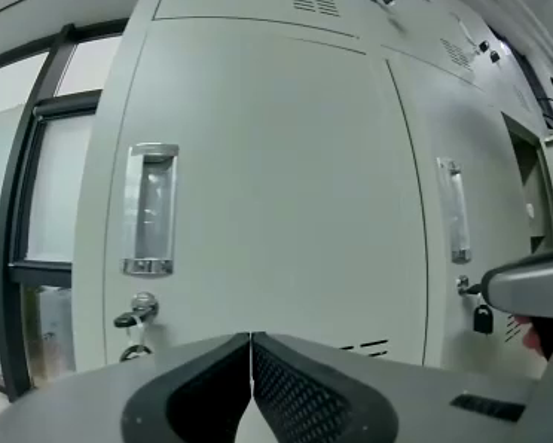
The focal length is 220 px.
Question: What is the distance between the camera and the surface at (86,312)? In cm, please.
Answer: 13.4 cm

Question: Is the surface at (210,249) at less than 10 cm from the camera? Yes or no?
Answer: no

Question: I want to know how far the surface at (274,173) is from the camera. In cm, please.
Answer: 18.5 cm

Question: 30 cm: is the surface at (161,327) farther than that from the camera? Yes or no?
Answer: no

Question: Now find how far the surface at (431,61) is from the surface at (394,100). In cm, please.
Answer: 15.9 cm

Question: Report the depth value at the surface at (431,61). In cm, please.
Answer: 27.7 cm

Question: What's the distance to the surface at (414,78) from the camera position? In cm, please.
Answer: 25.3 cm

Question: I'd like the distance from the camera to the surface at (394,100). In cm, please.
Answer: 23.3 cm

